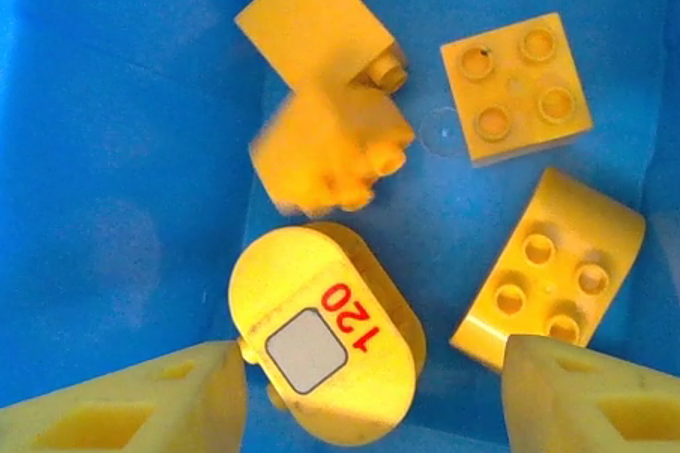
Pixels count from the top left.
the smeared brick seen at (x=330, y=144) left or right of hand - Left.
fingertip move to the square four-stud brick seen at (x=515, y=87) - 4 cm to the right, 2 cm up and 7 cm forward.
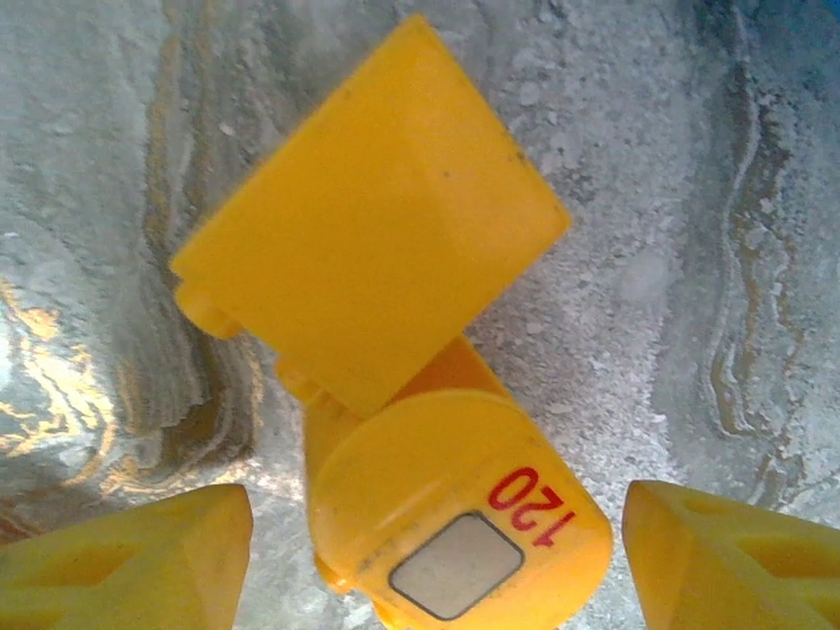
fingertip move to the yellow brick seen at (x=374, y=281) - 1 cm to the left, 5 cm up and 1 cm back.
